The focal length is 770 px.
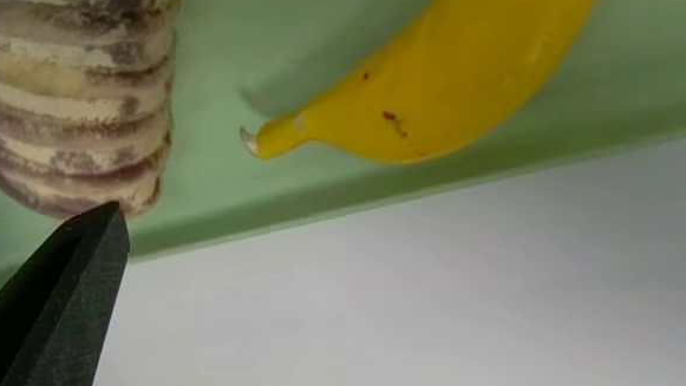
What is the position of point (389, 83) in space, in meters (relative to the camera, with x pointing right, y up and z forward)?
(0.012, 0.028, 0.201)

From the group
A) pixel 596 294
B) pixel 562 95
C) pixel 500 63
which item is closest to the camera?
pixel 500 63

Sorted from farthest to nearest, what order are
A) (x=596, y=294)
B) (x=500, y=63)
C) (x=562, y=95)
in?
(x=596, y=294)
(x=562, y=95)
(x=500, y=63)

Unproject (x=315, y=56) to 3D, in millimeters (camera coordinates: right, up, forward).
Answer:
(-8, 41, 237)

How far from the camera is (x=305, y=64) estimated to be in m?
0.239

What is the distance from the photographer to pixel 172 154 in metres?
0.272

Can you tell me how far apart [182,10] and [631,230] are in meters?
0.154

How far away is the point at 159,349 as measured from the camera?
0.332m

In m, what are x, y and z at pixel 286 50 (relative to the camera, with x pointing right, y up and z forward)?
(-0.017, 0.043, 0.239)

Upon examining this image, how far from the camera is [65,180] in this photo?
238 mm

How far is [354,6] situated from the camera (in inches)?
8.89

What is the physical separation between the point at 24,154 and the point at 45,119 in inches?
0.65

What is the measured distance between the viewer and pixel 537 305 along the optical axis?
0.846 ft

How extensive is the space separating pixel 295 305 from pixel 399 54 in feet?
0.414

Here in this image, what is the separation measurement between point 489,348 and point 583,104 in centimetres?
10.0

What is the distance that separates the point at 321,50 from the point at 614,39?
0.274 feet

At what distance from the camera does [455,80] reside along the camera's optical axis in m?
0.190

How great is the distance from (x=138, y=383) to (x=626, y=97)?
0.246 meters

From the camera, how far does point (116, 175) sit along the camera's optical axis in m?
0.241

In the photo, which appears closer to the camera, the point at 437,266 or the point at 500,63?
the point at 500,63

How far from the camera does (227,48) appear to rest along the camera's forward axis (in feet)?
0.805

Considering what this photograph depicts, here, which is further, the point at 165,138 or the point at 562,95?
the point at 165,138

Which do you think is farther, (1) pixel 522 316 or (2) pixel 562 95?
(1) pixel 522 316
